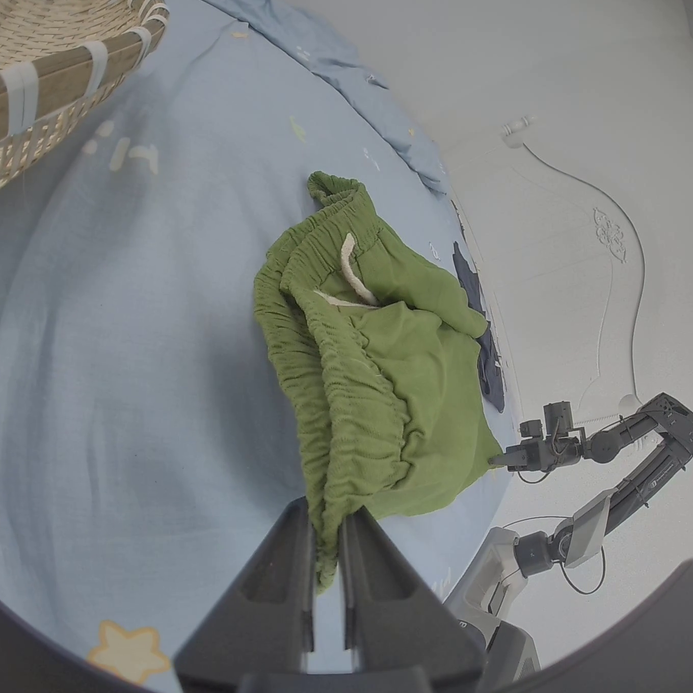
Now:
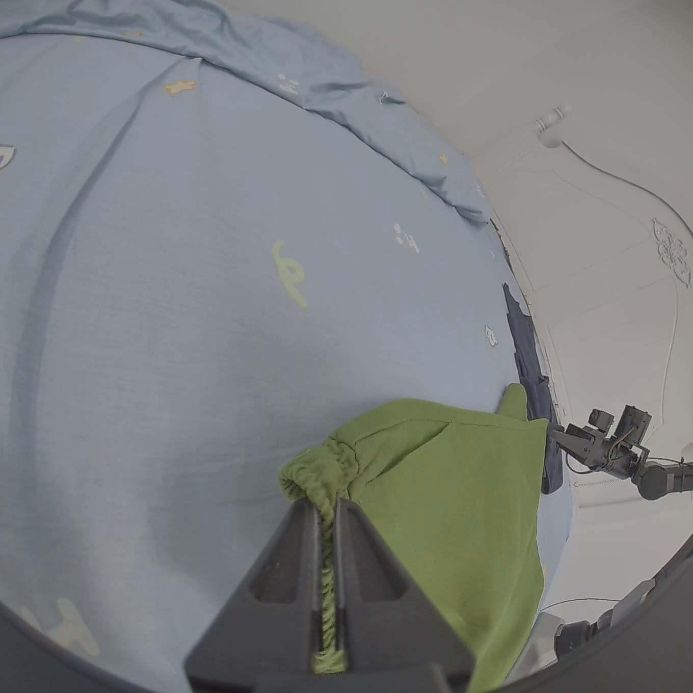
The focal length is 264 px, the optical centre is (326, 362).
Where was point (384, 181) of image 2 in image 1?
[360, 129]
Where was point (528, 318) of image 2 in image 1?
[475, 275]
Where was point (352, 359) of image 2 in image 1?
hidden
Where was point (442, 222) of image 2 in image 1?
[402, 173]
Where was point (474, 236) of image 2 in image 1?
[433, 201]
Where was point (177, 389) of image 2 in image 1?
[243, 131]
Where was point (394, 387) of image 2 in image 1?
hidden
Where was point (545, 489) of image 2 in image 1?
[486, 394]
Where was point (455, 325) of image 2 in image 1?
[402, 220]
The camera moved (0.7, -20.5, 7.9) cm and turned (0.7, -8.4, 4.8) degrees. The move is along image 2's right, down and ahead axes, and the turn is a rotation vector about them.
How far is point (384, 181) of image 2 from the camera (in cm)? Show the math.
In image 1: (360, 129)
Lens distortion: too large to triangulate
Depth ≈ 33.9 cm
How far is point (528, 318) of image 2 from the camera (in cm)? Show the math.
In image 1: (475, 275)
Lens distortion: too large to triangulate
Depth ≈ 63.9 cm
